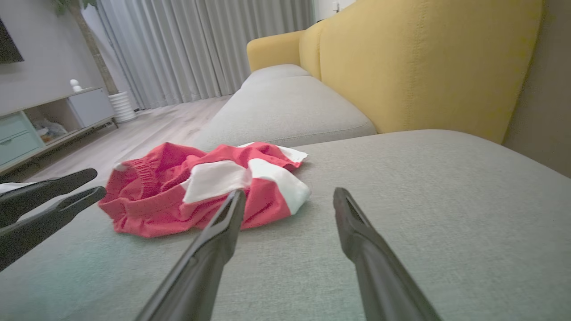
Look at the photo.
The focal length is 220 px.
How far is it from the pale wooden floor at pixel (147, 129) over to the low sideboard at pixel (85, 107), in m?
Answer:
The Euclidean distance from the pale wooden floor at pixel (147, 129) to the low sideboard at pixel (85, 107) measures 0.627 m.
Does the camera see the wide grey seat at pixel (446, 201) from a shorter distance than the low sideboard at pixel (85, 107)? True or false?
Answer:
true
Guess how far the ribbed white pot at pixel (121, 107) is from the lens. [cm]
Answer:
In this image, the depth of the ribbed white pot at pixel (121, 107) is roughly 276.4 cm.
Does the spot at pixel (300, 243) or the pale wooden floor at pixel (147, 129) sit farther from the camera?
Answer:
Of the spot at pixel (300, 243) and the pale wooden floor at pixel (147, 129), the one sitting further away is the pale wooden floor at pixel (147, 129).
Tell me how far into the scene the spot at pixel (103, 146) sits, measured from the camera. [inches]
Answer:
Measured from the camera, the spot at pixel (103, 146) is 80.5 in away.
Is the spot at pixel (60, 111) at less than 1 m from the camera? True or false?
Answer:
false
